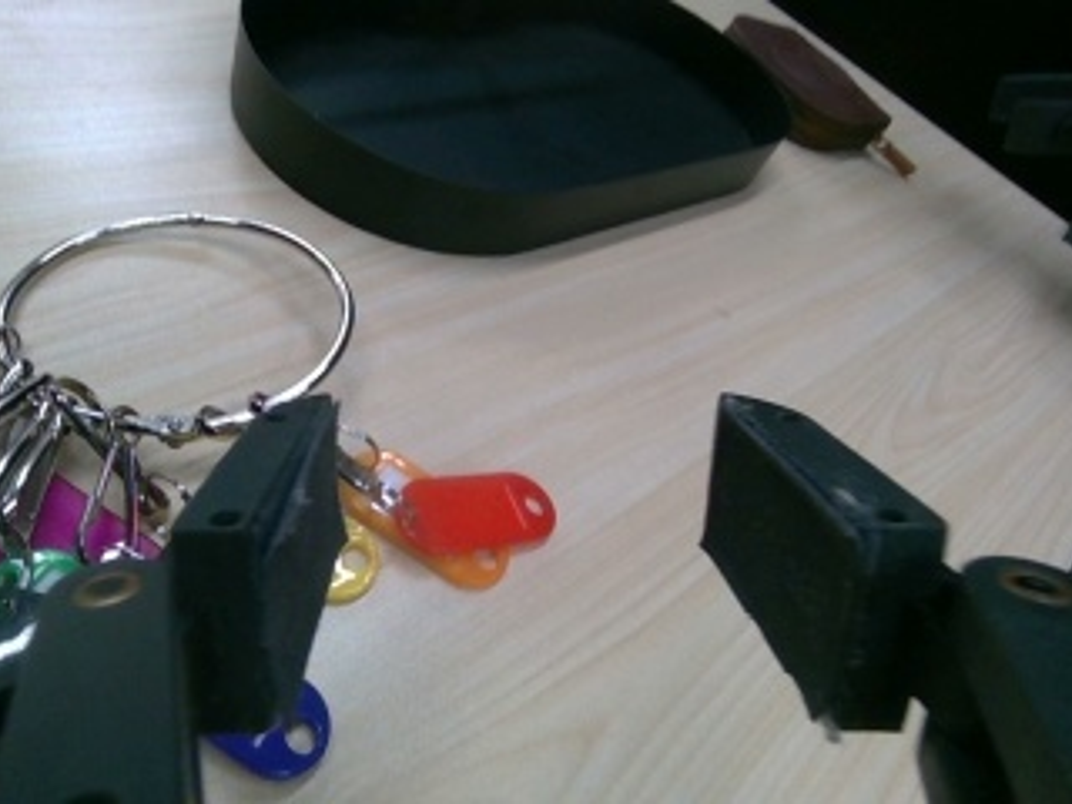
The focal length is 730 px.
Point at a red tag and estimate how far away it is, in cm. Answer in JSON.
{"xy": [467, 510], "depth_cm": 18.3}
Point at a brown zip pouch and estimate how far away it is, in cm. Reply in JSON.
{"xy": [839, 118], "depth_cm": 40.9}
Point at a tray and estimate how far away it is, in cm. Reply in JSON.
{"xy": [494, 125], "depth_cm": 31.5}
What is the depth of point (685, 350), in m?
0.27
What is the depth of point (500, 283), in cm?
25.4
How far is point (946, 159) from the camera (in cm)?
49.0
